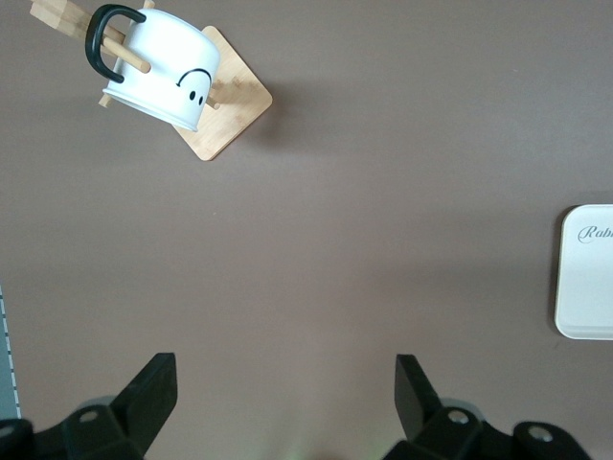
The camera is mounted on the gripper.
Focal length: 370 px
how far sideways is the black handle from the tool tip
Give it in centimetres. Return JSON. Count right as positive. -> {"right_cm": -16.3}
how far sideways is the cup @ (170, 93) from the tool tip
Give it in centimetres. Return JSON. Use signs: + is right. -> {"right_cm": -11.9}
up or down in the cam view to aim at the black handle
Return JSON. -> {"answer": "up"}
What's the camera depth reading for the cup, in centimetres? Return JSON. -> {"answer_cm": 34.3}
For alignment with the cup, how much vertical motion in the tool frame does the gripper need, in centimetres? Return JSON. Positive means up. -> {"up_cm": 17.6}
